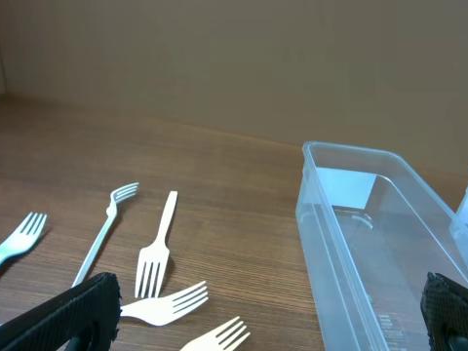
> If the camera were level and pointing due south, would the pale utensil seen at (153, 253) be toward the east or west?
East
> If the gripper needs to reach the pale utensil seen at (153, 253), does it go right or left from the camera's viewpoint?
Left
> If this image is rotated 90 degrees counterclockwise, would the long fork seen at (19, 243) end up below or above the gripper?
Below
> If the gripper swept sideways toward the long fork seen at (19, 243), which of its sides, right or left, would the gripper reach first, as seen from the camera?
Right
